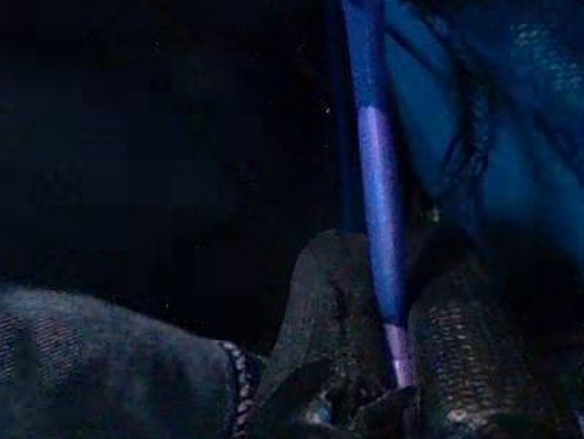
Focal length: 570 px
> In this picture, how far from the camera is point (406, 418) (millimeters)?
The depth is 62 millimeters.
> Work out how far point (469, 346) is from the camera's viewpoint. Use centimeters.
6.0 centimeters from the camera.
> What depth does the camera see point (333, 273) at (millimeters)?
Point (333, 273) sits about 80 millimeters away.
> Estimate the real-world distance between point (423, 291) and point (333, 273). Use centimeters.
1.4 centimeters
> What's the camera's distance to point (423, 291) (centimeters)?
Roughly 7.0 centimeters.
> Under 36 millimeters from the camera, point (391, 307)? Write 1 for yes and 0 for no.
0
